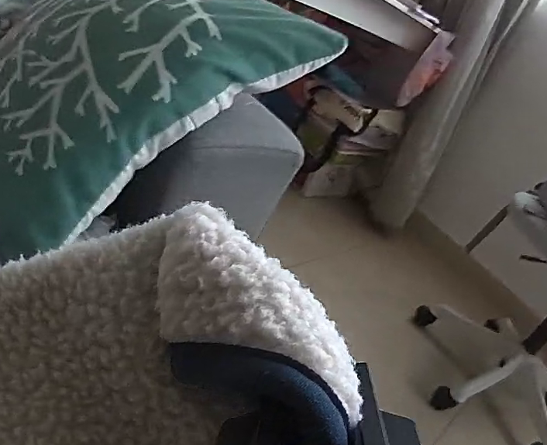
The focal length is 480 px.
i need the depth for the spot at pixel column 289, row 66
[cm] Digits only.
44.7

does the camera sit more than 5 centimetres from the spot at pixel column 262, row 316
yes

Quick one: depth of the green patterned cushion at pixel column 115, row 91, in cm? Digits only.
38.4

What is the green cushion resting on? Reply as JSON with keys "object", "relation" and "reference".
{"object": "green cushion", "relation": "on", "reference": "grey sofa"}

Any idea how far the green patterned cushion at pixel column 115, row 91 is from the spot at pixel column 262, row 316, in cm? Digits only.
34.7

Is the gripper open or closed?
Can't tell; fabric hides the jaws.

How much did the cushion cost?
Can't tell from the photo.

